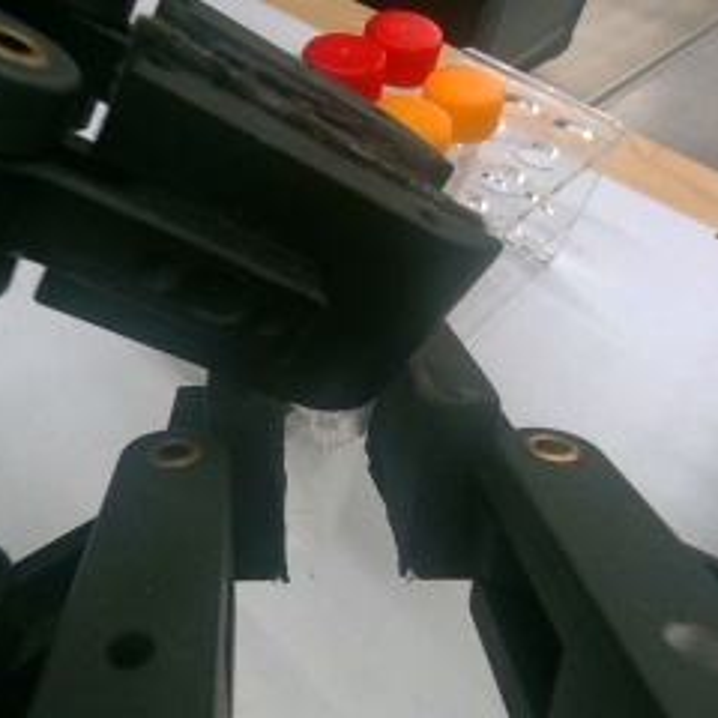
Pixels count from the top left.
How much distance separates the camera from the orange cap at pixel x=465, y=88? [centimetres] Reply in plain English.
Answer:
The camera sees the orange cap at pixel x=465, y=88 at a depth of 16.2 centimetres.
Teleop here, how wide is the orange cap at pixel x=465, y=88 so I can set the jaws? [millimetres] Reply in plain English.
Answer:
The true width of the orange cap at pixel x=465, y=88 is 16 millimetres.
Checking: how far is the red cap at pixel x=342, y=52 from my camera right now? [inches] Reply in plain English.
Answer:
From the viewpoint of this photo, the red cap at pixel x=342, y=52 is 6.1 inches away.
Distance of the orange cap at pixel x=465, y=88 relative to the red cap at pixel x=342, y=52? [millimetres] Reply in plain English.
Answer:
Taking depth into account, the red cap at pixel x=342, y=52 and the orange cap at pixel x=465, y=88 are 33 millimetres apart.
